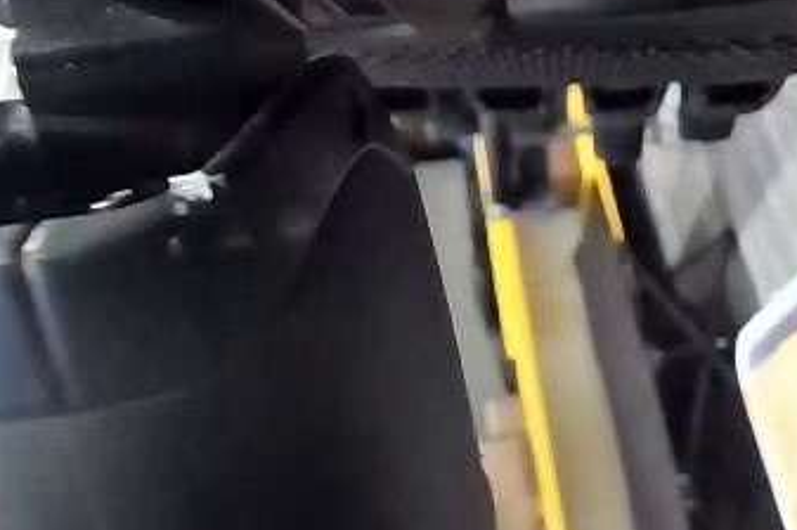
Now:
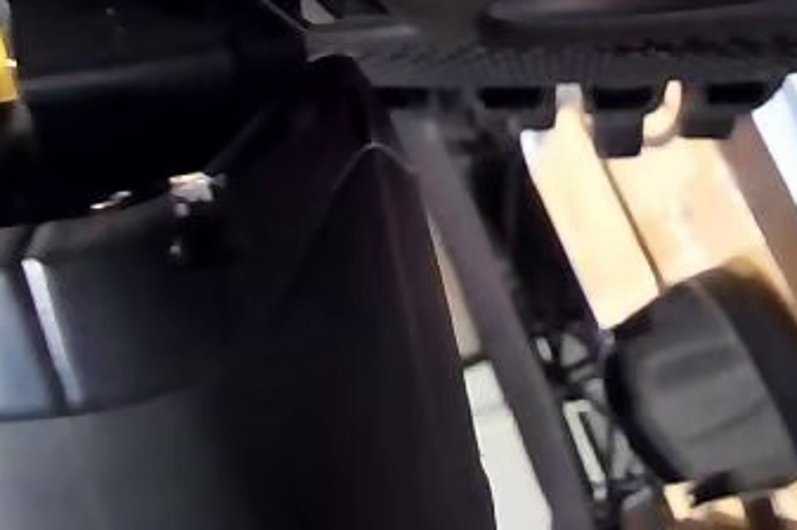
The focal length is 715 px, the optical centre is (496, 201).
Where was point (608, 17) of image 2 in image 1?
on the gripper
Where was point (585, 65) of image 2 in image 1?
on the gripper
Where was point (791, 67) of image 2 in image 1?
on the gripper
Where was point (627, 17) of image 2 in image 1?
on the gripper
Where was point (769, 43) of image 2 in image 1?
on the gripper
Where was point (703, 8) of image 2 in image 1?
on the gripper
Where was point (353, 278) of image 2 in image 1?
on the gripper
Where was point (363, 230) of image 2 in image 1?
on the gripper
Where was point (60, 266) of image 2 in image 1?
on the gripper
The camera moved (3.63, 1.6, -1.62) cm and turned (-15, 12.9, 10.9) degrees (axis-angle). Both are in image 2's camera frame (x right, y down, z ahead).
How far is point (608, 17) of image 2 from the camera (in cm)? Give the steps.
In image 1: it moves with the camera, so can't triangulate
Depth by eye ≈ 6.7 cm
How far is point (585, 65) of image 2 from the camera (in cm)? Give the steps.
In image 1: it moves with the camera, so can't triangulate
Depth by eye ≈ 8.1 cm
